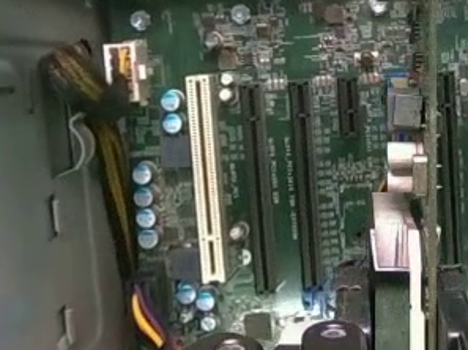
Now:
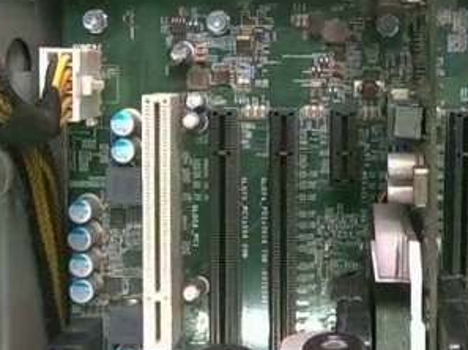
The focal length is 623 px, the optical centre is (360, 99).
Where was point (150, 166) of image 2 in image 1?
[196, 133]
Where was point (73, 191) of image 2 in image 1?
[133, 160]
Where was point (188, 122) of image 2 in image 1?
[223, 96]
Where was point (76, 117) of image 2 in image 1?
[137, 98]
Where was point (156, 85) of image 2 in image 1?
[194, 69]
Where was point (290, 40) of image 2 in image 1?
[300, 24]
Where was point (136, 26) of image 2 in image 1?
[173, 22]
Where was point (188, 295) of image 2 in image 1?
[234, 236]
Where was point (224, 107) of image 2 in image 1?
[251, 82]
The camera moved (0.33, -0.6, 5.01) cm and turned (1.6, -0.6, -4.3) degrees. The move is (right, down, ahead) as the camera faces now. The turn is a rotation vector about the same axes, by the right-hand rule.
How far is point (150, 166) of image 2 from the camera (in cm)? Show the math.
Match in image 1: (196, 133)
Lens distortion: small
Corrected for the turn = (196, 133) rotated by (-1.6, 0.6, 4.3) degrees = (200, 138)
Disparity in x = 200 - 150 = 50 px
Pixels from centre = 200 - 360 = -160 px
Depth = (focal length * move right - pixels from centre * move ahead) / disparity = (623 * 0.33 - (-160) * 5.01) / 50 = (205.59 - (-801.6)) / 50 = 1007.19 / 50 = 20.1 cm
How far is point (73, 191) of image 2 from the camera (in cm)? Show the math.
Match in image 1: (133, 160)
Lens distortion: small
Corrected for the turn = (133, 160) rotated by (-1.6, 0.6, 4.3) degrees = (135, 160)
Disparity in x = 135 - 73 = 62 px
Pixels from centre = 135 - 360 = -225 px
Depth = (focal length * move right - pixels from centre * move ahead) / disparity = (623 * 0.33 - (-225) * 5.01) / 62 = (205.59 - (-1127.25)) / 62 = 1332.84 / 62 = 21.5 cm
